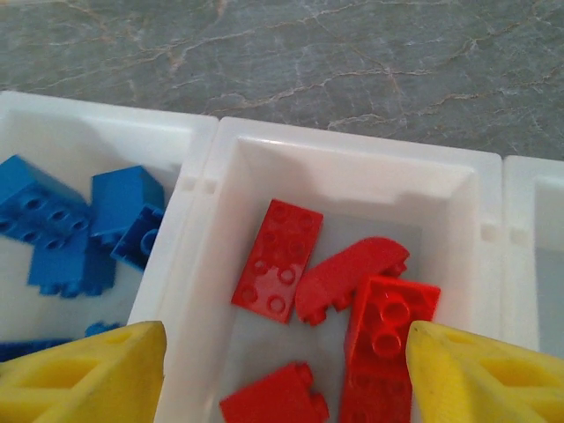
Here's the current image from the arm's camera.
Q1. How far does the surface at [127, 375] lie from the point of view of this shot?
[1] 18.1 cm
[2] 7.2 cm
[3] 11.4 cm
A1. [2] 7.2 cm

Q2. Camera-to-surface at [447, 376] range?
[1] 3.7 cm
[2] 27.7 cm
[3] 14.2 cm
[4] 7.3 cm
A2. [4] 7.3 cm

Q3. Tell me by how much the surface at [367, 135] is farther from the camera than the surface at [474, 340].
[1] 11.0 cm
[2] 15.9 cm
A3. [2] 15.9 cm

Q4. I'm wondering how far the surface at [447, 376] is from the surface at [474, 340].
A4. 1.2 cm.

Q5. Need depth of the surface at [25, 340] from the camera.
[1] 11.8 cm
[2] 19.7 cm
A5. [2] 19.7 cm

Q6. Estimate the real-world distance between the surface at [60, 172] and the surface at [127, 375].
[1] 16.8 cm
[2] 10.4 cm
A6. [1] 16.8 cm

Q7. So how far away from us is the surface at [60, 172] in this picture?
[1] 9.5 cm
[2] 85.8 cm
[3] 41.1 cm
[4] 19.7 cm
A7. [4] 19.7 cm

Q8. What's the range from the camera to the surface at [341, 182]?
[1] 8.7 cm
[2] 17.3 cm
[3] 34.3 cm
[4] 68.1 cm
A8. [2] 17.3 cm

